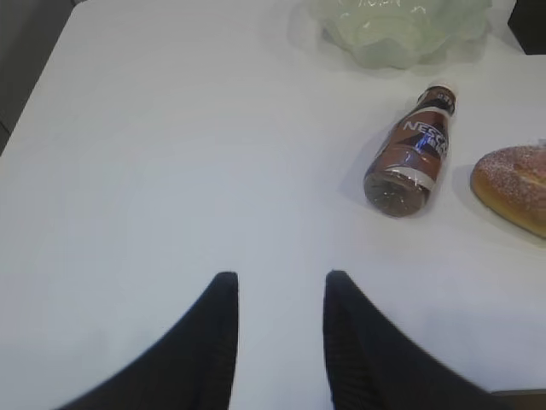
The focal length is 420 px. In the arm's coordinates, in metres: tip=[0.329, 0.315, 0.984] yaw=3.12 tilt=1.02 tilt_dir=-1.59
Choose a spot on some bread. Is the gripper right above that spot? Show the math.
Bread: pixel (508, 177)
Where the gripper would land: below the picture
Error right in the picture ≈ 0.192 m
Error up in the picture ≈ 0.179 m
Picture right, in the arm's axes = (cos(yaw), sin(yaw)) = (cos(3.12), sin(3.12)) = (-1.000, 0.022)
Picture up, in the arm's axes = (-sin(yaw), cos(yaw)) = (-0.022, -1.000)
Move = error right · picture right + error up · picture up = 0.192 · (-1.000, 0.022) + 0.179 · (-0.022, -1.000) = (-0.196, -0.175) m
New position = tip + move = (0.329, 0.315) + (-0.196, -0.175) = (0.133, 0.140) m
Distance to move = √((-0.196)² + (-0.175)²) = 0.263 m
Lined up (within 0.02 m)? 0.263 ≥ 0.02, so no
